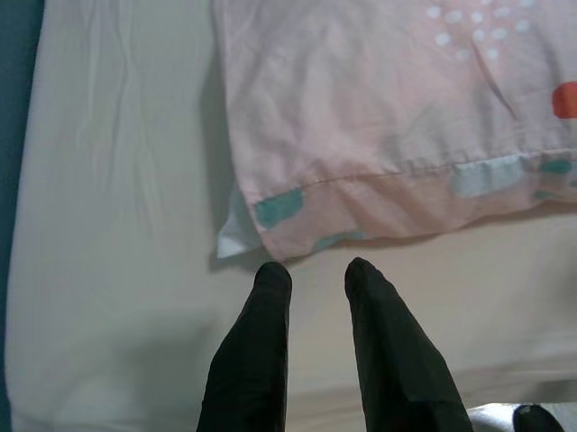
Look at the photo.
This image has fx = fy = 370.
What's the as-the-crow-flies distance from the point at (x=165, y=71) to the point at (x=535, y=103)? (in cm) 37.3 cm
depth of the point at (x=393, y=75)
(in cm) 22.4 cm
the point at (x=56, y=175) vs the point at (x=158, y=400), which is further away the point at (x=56, y=175)
